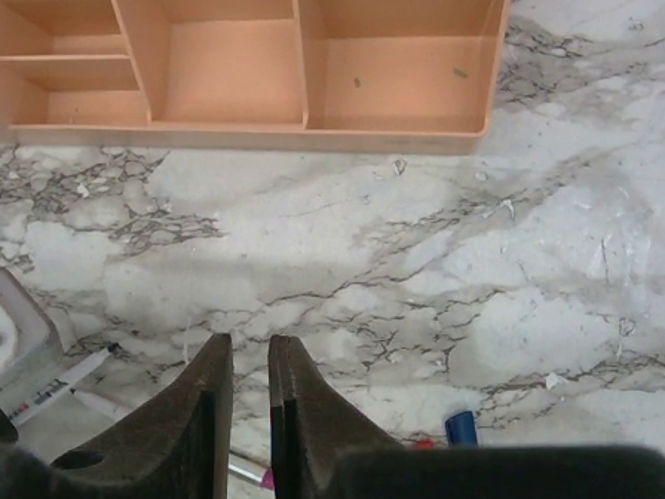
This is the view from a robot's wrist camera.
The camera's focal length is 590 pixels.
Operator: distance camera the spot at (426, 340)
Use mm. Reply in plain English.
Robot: Measured from the camera, the spot at (426, 340) is 308mm away.
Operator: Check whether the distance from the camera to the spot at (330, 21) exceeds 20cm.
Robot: Yep
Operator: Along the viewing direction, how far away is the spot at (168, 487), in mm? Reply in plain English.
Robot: From where the picture was taken, the spot at (168, 487) is about 57mm away.
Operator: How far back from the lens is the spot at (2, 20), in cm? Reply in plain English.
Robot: In camera coordinates, the spot at (2, 20) has a depth of 29cm.
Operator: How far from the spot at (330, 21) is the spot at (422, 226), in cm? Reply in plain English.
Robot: As the crow flies, the spot at (422, 226) to the spot at (330, 21) is 11cm.
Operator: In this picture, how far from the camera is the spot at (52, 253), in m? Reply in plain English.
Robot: The distance from the camera to the spot at (52, 253) is 0.34m.
